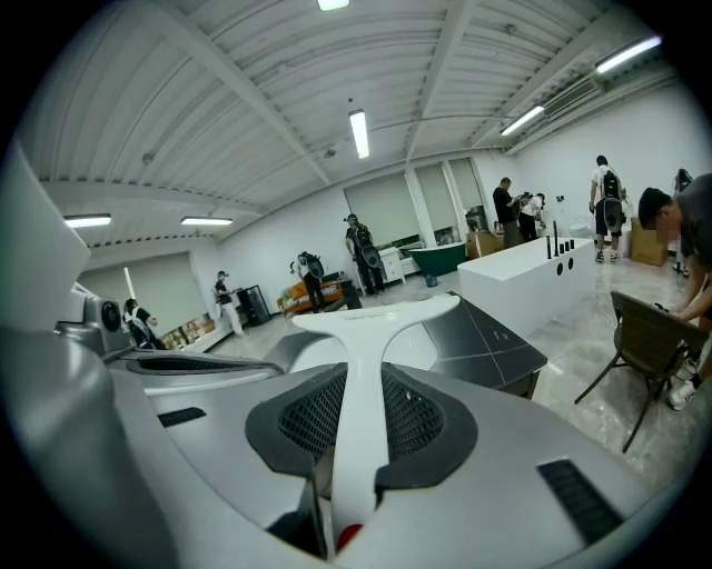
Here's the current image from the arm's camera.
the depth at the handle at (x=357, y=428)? Maybe 76 millimeters.
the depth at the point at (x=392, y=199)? Maybe 3747 millimeters.
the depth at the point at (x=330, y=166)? Maybe 2969 millimeters.
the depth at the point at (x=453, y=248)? Maybe 3098 millimeters.
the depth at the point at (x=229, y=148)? Maybe 1440 millimeters.
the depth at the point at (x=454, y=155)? Maybe 3159 millimeters.
